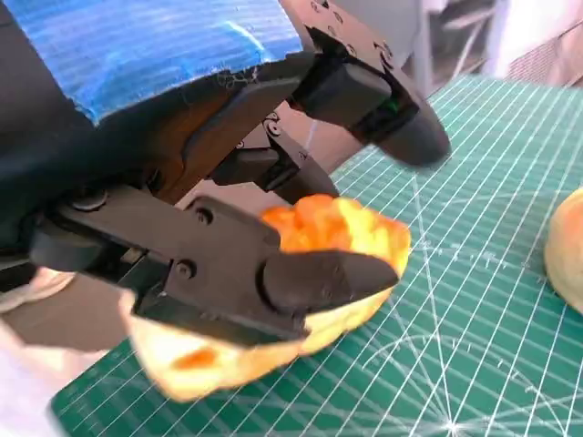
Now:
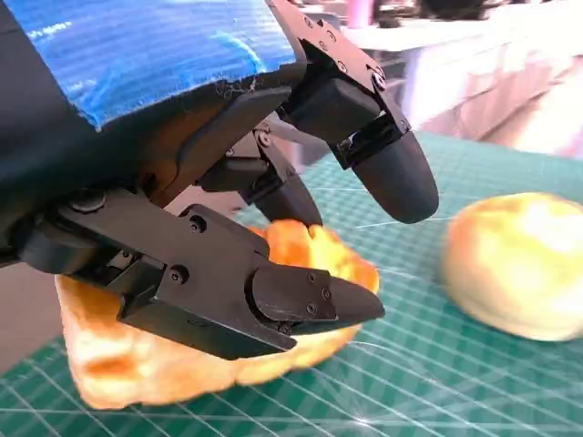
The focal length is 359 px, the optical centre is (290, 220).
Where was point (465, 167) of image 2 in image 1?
[580, 126]
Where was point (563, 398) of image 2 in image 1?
out of view
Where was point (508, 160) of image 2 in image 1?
out of view
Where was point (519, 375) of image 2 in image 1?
out of view
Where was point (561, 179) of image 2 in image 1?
out of view
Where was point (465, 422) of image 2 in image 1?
out of view
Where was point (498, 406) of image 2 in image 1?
out of view
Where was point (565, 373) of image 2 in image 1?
out of view
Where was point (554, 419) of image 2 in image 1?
out of view
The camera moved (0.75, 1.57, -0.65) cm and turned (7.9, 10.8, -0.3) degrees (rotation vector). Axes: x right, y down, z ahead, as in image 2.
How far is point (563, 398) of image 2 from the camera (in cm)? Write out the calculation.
Same point in image 1: out of view, so can't triangulate
Estimated depth ~ 12.8 cm
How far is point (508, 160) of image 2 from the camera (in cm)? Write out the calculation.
Same point in image 1: out of view, so can't triangulate
Estimated depth ~ 31.2 cm
